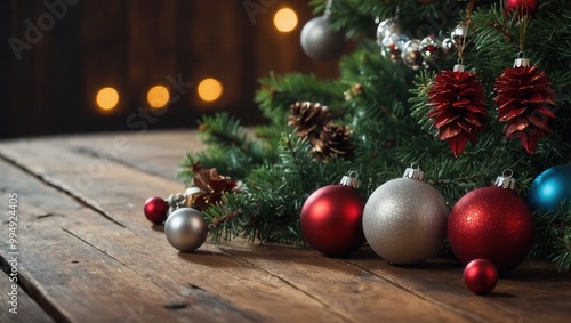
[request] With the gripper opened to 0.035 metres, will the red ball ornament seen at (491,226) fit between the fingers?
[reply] No.
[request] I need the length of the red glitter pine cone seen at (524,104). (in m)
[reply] About 0.09 metres.
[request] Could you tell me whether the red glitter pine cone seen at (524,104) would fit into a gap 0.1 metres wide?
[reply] Yes.
